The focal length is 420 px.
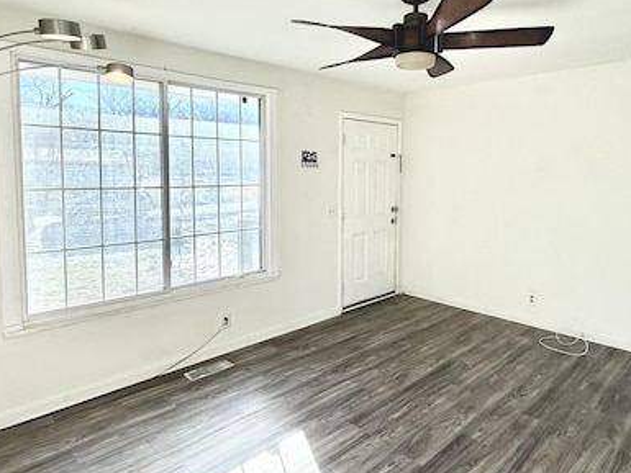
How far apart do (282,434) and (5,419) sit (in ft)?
5.43

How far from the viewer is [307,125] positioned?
4.01 meters

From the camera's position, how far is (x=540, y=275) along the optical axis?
13.2 ft

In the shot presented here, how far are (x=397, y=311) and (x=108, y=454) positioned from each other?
2.97m

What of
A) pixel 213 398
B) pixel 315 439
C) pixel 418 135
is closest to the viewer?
pixel 315 439

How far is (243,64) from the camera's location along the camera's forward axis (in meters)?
3.49

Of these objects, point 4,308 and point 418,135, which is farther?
point 418,135

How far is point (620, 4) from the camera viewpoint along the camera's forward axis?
2153mm

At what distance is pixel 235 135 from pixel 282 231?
973 millimetres

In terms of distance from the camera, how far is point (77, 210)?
2.92m

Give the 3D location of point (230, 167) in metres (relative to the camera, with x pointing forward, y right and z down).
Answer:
(3.63, -0.71, -0.60)

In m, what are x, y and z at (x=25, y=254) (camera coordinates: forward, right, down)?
(2.74, -1.75, 0.09)

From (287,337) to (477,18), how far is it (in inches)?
119

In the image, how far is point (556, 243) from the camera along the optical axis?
12.8 feet

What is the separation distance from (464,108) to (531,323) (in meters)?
2.32

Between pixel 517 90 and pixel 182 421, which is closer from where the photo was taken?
pixel 182 421

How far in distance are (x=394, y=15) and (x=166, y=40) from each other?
5.55 feet

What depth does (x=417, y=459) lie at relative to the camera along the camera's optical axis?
2337mm

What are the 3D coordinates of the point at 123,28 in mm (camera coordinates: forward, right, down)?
(2868, -1286, -1424)

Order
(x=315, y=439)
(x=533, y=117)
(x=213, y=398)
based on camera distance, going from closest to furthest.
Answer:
(x=315, y=439) < (x=213, y=398) < (x=533, y=117)

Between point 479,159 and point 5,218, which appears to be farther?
point 479,159

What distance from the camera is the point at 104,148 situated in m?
2.96

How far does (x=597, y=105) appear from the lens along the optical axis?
3464mm
